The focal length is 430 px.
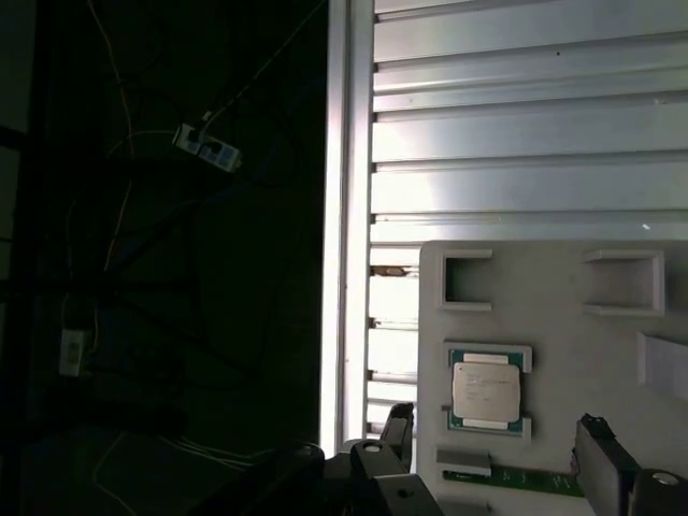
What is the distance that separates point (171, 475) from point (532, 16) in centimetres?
132.3

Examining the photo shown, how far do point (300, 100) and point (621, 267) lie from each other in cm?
102.3

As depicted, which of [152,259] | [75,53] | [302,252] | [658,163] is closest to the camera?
[658,163]

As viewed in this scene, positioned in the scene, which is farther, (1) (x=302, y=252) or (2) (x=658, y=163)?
(1) (x=302, y=252)

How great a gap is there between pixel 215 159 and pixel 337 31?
3.113 feet

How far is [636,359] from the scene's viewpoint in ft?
0.876

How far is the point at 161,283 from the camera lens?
1.233 m

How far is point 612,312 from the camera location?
253mm

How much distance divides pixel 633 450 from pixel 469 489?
4.18 inches

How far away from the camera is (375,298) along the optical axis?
31.9 cm

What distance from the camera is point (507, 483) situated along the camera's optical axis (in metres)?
0.265

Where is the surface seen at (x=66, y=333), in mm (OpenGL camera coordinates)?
(-819, -200, -1252)

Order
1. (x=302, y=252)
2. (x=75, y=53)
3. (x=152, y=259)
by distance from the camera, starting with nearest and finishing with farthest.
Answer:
(x=302, y=252) → (x=152, y=259) → (x=75, y=53)

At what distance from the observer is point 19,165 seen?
1.363 meters

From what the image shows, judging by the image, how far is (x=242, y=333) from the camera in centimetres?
115.7

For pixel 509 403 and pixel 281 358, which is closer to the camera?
pixel 509 403

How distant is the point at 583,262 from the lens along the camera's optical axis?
27.8 cm

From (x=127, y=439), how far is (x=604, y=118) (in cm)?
137.8

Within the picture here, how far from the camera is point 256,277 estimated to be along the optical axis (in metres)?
1.154

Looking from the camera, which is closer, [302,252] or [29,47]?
[302,252]

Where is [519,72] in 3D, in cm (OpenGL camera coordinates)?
(12.5, 13.6, -29.7)

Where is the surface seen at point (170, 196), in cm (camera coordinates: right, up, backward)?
(-50.1, 20.5, -123.9)

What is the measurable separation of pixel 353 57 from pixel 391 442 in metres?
0.294
